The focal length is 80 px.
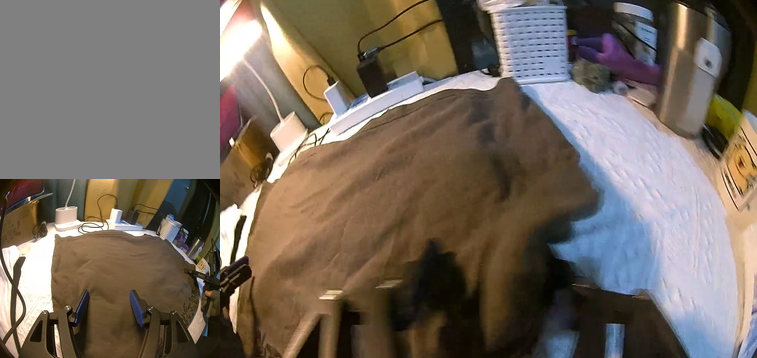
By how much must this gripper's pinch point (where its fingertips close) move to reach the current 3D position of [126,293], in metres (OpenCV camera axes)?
(0.028, 0.002, 0.003)

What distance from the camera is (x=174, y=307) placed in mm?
139

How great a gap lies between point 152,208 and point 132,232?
0.186m

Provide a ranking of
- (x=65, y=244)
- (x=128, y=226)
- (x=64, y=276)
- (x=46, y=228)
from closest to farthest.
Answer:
(x=64, y=276) → (x=65, y=244) → (x=46, y=228) → (x=128, y=226)

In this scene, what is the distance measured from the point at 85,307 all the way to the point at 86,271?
0.216 ft

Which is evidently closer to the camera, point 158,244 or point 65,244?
point 65,244

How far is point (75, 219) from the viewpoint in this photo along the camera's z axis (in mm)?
283

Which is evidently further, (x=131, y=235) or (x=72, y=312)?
(x=131, y=235)

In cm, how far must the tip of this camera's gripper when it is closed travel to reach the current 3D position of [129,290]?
3.6

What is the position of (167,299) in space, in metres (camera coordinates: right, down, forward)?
(0.132, 0.067, 0.151)

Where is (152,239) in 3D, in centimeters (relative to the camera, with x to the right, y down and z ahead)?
(17.9, -13.0, 31.1)

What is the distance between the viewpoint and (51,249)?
0.573 feet

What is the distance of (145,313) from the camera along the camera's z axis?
2.74 inches

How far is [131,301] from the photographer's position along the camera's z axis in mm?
110

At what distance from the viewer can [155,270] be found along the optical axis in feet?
0.656

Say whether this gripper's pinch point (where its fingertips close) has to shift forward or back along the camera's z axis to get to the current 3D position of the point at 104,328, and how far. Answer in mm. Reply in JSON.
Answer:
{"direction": "back", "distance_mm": 39}

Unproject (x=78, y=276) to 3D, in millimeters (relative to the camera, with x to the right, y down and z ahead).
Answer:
(-54, 10, 139)

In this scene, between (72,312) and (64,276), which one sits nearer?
(72,312)

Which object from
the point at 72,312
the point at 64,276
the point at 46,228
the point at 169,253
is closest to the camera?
the point at 72,312

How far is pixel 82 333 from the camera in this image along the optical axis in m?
0.083

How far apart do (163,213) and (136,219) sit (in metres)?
0.206

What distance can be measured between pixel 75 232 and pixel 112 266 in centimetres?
18.4

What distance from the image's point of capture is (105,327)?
0.303 ft

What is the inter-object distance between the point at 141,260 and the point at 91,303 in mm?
163

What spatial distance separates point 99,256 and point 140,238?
18.9 centimetres

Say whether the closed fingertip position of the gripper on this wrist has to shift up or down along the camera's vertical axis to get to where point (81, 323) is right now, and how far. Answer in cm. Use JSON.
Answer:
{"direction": "down", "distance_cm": 3.5}

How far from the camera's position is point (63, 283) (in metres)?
0.126
